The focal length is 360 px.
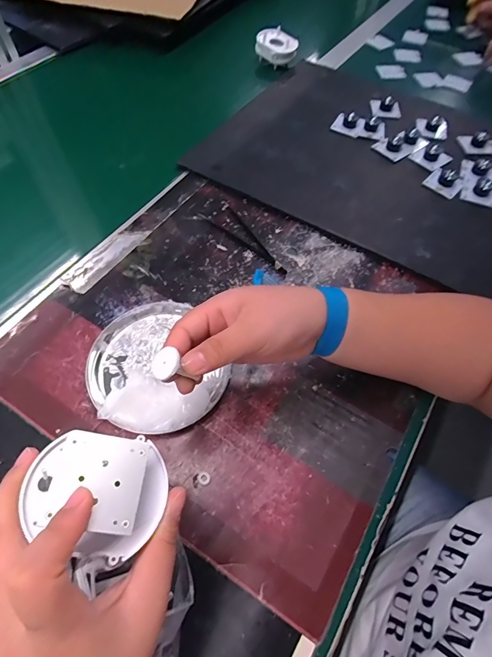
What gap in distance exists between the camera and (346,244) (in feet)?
1.401

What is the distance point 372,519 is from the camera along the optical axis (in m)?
0.287

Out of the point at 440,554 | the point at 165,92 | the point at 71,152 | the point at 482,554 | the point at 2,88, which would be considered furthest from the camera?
the point at 71,152

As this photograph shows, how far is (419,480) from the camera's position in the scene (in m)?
0.480

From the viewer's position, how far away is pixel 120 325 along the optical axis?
1.179 ft

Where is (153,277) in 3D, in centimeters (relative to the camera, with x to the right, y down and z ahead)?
(-10.1, -5.5, 39.9)

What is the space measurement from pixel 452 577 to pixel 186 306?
301 mm

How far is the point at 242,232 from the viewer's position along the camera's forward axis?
0.433 metres

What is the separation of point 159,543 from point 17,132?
0.830 m

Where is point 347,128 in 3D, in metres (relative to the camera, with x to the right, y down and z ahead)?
(0.151, -0.297, 0.542)

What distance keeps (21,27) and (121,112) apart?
22.2 cm

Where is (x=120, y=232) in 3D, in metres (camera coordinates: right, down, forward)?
(-0.148, -0.113, 0.431)

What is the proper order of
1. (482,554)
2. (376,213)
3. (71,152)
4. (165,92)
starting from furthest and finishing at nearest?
1. (71,152)
2. (165,92)
3. (376,213)
4. (482,554)

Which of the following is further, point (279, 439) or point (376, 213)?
point (376, 213)

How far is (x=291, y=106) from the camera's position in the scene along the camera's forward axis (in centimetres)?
54.8

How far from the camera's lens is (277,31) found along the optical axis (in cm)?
63.9

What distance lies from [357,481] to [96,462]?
0.692 ft

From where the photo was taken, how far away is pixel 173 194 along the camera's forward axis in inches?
18.47

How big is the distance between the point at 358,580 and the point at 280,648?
71mm

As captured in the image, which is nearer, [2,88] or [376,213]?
[376,213]

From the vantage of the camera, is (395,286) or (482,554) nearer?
(482,554)

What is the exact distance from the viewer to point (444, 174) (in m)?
0.473

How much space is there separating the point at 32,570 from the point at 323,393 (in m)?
0.253
